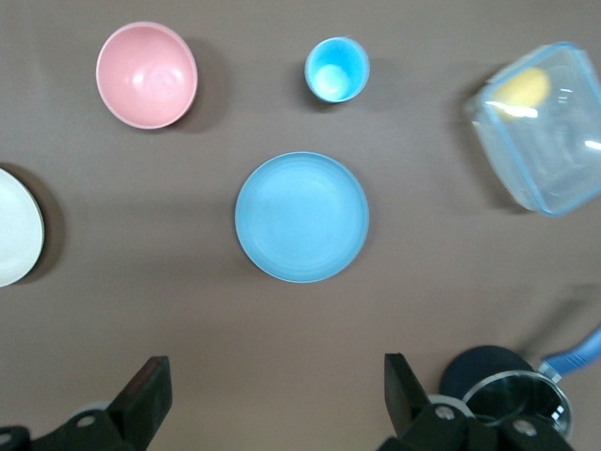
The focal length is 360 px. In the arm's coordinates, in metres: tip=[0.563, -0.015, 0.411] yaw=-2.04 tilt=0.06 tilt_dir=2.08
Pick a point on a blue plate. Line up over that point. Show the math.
Blue plate: pixel (301, 206)
Spot straight below the gripper: (301, 222)
Error right in the picture: about 0.000 m
Error up in the picture: about 0.025 m
Picture right, in the arm's axes = (cos(yaw), sin(yaw)) = (cos(-2.04), sin(-2.04)) = (-0.452, -0.892)
Picture up, in the arm's axes = (-sin(yaw), cos(yaw)) = (0.892, -0.452)
Move = error right * picture right + error up * picture up = 0.000 * (-0.452, -0.892) + 0.025 * (0.892, -0.452) = (0.022, -0.011) m
Target = tip + move = (0.563, -0.015) + (0.022, -0.011) = (0.585, -0.026) m
Distance to move = sqrt(0.022^2 + (-0.011)^2) = 0.025 m
Lined up before moving (within 0.02 m)? 0.025 >= 0.02, so no
